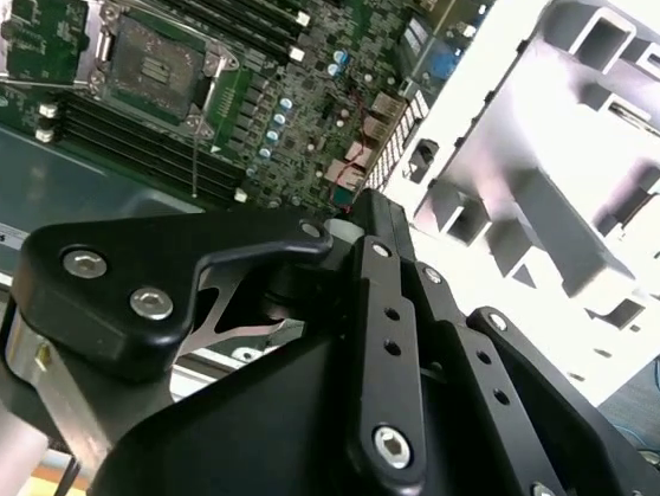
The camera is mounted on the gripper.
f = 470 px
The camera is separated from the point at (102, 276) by 7.4 cm.
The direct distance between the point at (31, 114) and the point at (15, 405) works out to 34.3 cm.
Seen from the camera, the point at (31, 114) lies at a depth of 35.4 cm.
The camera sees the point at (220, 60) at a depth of 32.2 cm.
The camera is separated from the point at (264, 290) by 10.6 cm.
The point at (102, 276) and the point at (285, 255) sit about 3.9 cm from each other.
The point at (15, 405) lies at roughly 8.4 cm from the camera.
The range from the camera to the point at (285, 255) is 10.2 cm.
